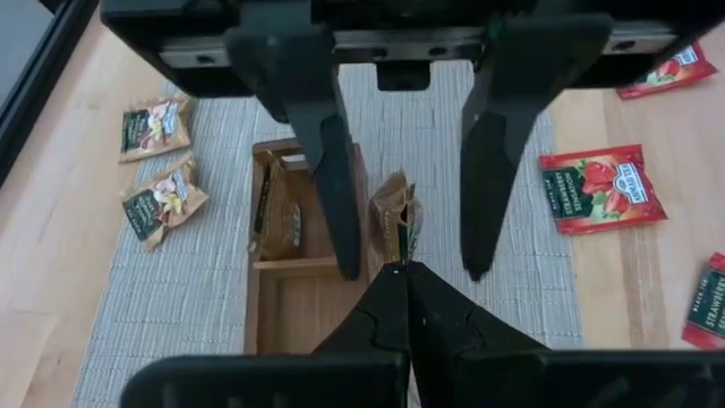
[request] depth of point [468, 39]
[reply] Looking through the camera, point [468, 39] is about 11.2 centimetres away.
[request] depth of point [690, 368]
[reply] Looking through the camera, point [690, 368] is about 3.4 centimetres away.
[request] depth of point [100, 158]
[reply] Looking through the camera, point [100, 158] is about 34.3 centimetres away.
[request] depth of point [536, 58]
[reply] Looking through the camera, point [536, 58] is about 10.0 centimetres away.
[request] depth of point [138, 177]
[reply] Looking through the camera, point [138, 177] is about 32.9 centimetres away.
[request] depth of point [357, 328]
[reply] Looking through the camera, point [357, 328] is about 6.6 centimetres away.
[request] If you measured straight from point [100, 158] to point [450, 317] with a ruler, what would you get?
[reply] From point [100, 158] to point [450, 317] it is 38.8 centimetres.
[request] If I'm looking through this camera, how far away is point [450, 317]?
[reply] From the lens, point [450, 317] is about 6.9 centimetres away.
